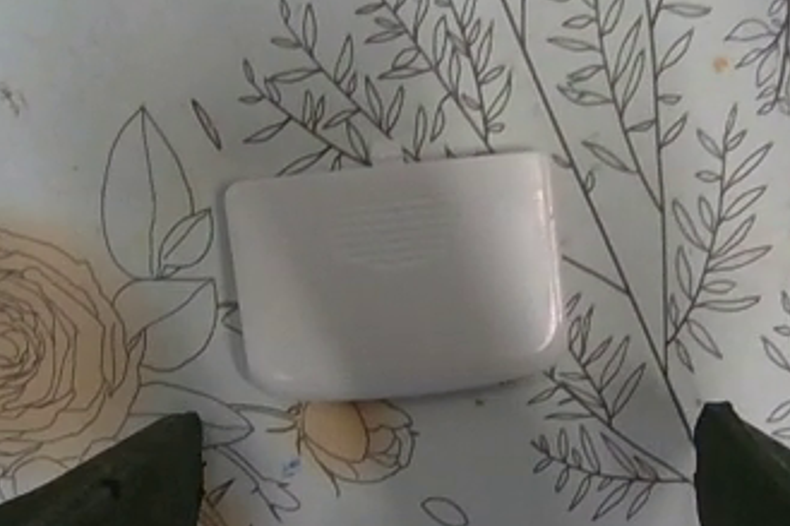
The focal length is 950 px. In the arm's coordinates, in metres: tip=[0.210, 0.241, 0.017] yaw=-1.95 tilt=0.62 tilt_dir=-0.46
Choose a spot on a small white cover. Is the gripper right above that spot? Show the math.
Small white cover: pixel (395, 279)
Going straight down, the gripper lands at: (447, 422)
Offset right in the picture ≈ -0.008 m
Offset up in the picture ≈ 0.025 m
Picture right, in the arm's axes = (cos(yaw), sin(yaw)) = (cos(-1.95), sin(-1.95)) = (-0.370, -0.929)
Picture up, in the arm's axes = (-sin(yaw), cos(yaw)) = (0.929, -0.370)
Move = offset right * picture right + offset up * picture up = -0.008 * (-0.370, -0.929) + 0.025 * (0.929, -0.370) = (0.026, -0.002) m
Target = tip + move = (0.210, 0.241) + (0.026, -0.002) = (0.236, 0.239) m
Distance to move = sqrt(0.026^2 + (-0.002)^2) = 0.026 m
Lined up (within 0.02 m)? 0.026 >= 0.02, so no
